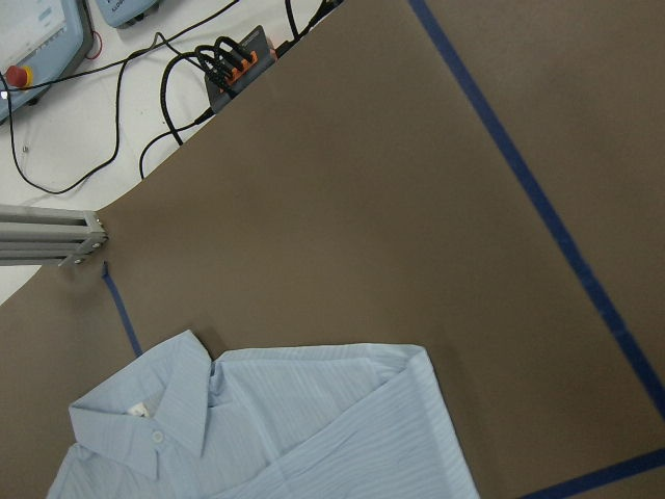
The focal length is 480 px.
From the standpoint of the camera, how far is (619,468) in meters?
0.310

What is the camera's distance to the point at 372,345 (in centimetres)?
38.3

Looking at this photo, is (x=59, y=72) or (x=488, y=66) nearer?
(x=488, y=66)

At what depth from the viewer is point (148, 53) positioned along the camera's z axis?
62.9 centimetres

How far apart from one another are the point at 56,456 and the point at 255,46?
1.696 feet

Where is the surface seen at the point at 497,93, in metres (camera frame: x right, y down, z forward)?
(0.117, -0.111, 0.344)

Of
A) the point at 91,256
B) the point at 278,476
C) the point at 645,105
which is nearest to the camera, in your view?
the point at 645,105

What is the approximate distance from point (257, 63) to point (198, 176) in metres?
0.145

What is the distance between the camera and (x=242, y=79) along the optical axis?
0.511 m

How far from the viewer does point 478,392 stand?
348mm

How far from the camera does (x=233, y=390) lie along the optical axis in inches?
17.10

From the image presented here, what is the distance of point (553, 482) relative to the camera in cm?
32.7

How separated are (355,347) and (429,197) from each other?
0.437ft

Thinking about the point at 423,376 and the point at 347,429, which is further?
the point at 347,429

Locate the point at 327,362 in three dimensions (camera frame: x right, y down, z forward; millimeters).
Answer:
(-5, 95, 399)

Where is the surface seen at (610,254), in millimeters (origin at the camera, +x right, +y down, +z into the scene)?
(180, 4, 313)

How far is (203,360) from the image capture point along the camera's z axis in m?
0.441

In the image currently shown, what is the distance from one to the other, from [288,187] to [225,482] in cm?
27.8

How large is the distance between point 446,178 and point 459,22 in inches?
4.53

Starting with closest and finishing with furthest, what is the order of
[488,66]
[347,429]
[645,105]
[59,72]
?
[645,105]
[488,66]
[347,429]
[59,72]

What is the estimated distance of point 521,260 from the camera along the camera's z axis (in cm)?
33.7

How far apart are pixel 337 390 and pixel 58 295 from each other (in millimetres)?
358

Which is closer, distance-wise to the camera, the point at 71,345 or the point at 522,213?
the point at 522,213
